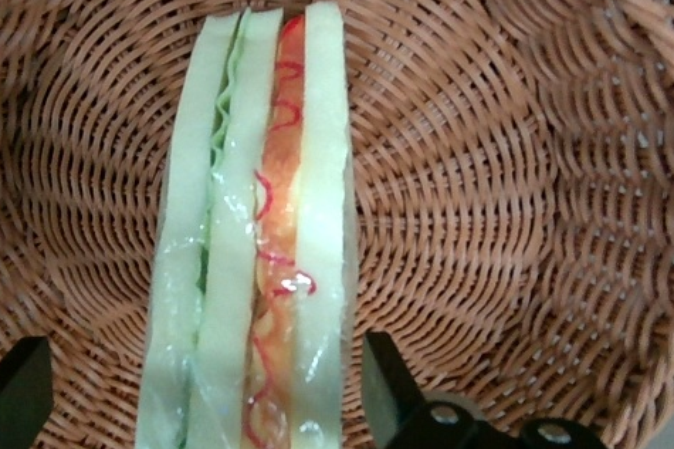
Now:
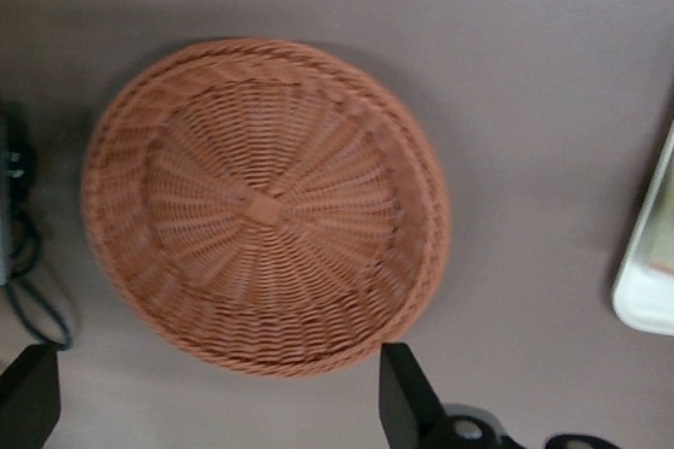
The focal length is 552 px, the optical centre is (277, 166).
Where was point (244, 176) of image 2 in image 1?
hidden
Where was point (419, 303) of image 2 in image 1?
out of view
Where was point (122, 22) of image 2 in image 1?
out of view
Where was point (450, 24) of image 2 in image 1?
out of view
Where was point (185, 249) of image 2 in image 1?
[75, 254]
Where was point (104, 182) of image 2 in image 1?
out of view
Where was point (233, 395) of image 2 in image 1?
out of view
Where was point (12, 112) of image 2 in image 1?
out of view
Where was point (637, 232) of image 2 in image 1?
out of view
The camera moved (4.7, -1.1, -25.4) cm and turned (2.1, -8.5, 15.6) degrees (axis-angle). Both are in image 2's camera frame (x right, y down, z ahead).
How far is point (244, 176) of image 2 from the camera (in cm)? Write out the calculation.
In image 1: hidden, so can't triangulate
Estimated depth ~ 46.2 cm
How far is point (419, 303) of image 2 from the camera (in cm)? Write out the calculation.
In image 1: out of view, so can't triangulate
Estimated depth ~ 43.2 cm
